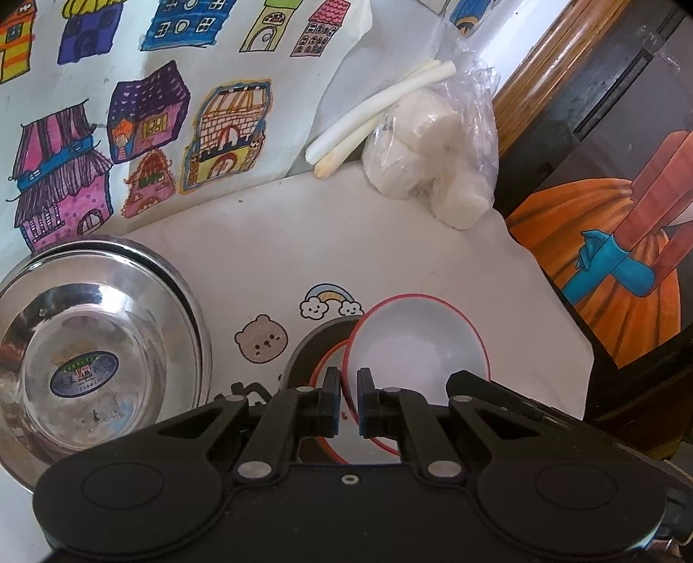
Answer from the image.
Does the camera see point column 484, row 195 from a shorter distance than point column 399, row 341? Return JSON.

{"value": false}

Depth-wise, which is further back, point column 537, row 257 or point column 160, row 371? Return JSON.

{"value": "point column 537, row 257"}

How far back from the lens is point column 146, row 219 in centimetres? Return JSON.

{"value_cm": 23.1}

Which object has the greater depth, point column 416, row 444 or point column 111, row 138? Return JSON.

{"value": "point column 111, row 138"}

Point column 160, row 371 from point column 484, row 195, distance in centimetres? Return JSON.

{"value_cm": 40.2}

